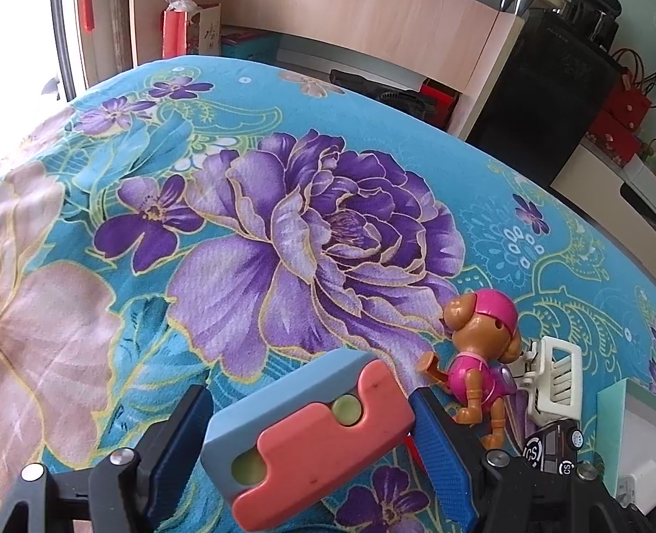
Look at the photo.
Let me know the depth of point [106, 162]. Answer: 20.0 cm
Looking at this photo, what's the depth of point [124, 400]? Answer: 11.9 cm
Point [268, 158] or point [118, 435]: which one is nearer the camera? Answer: point [118, 435]
depth from camera for point [227, 292] Answer: 16.6 cm
What is the distance between the camera and point [479, 190]? Answer: 27.3 cm
Depth estimate for point [554, 139], please. Answer: 92.9 cm
Point [118, 435] and point [268, 158]: distance? Answer: 20.4 cm
